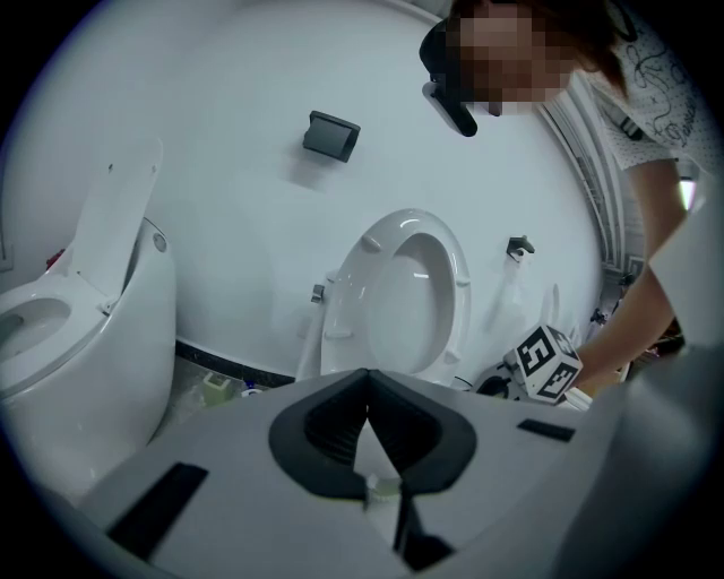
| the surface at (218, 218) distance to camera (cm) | 49 |
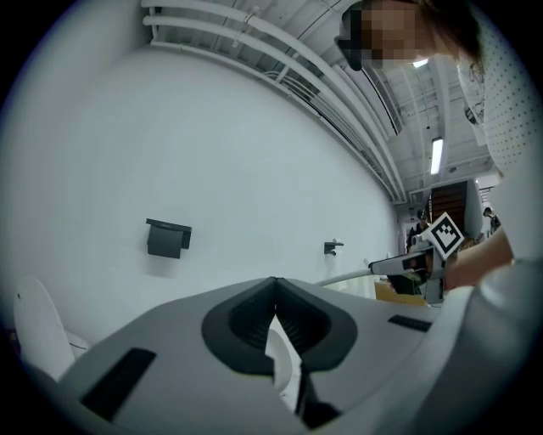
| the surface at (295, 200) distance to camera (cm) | 90 |
